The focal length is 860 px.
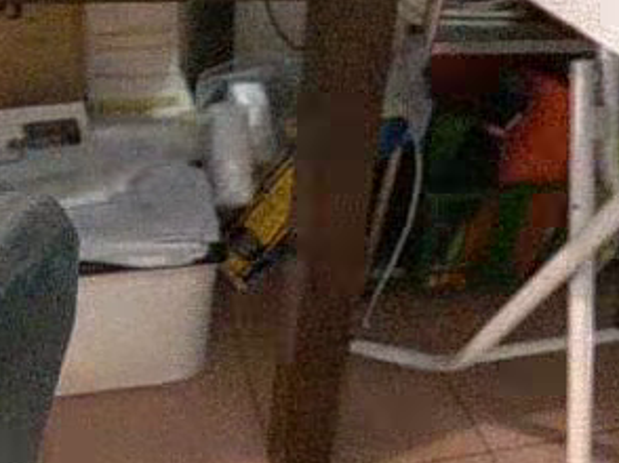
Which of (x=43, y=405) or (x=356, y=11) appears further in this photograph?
(x=356, y=11)

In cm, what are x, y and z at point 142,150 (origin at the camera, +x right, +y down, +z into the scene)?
(-22.6, -11.0, 115.1)

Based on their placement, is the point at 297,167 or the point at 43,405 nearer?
the point at 43,405

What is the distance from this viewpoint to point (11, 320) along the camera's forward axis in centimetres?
7.9

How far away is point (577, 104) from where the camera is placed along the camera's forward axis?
2.773 ft

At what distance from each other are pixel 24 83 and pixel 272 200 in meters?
0.363

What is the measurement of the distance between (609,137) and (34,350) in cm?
83.1

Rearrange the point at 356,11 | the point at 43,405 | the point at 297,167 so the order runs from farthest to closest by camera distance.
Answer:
the point at 297,167
the point at 356,11
the point at 43,405

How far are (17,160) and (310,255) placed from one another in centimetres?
46.7

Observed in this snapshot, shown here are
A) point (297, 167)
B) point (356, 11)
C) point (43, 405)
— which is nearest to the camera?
point (43, 405)

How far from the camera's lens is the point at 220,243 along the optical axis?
41.22 inches

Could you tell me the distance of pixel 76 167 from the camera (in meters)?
1.096

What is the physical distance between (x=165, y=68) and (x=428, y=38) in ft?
1.222

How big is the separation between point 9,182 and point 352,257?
1.528 feet

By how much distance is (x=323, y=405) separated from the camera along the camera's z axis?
97.7 centimetres

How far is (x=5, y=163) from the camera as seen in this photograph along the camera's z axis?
109.4 centimetres

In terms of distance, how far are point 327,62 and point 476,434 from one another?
2.032ft

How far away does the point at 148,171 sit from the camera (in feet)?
3.685

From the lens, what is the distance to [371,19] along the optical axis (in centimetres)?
70.8

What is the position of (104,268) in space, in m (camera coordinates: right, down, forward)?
(-0.248, 0.044, 1.033)

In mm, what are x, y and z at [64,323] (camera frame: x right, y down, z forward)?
(-27, 10, 95)

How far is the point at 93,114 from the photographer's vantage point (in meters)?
1.183
